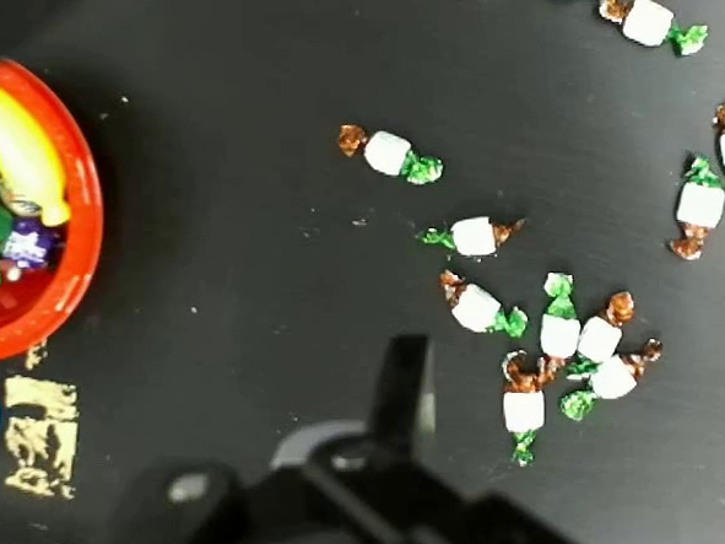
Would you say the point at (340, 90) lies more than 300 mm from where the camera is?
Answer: yes
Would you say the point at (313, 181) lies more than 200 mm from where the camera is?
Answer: yes
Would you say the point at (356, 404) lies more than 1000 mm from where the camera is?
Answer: no
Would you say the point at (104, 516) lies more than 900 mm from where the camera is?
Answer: no
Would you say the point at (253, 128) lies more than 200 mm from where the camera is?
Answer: yes
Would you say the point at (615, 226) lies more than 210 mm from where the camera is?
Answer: yes
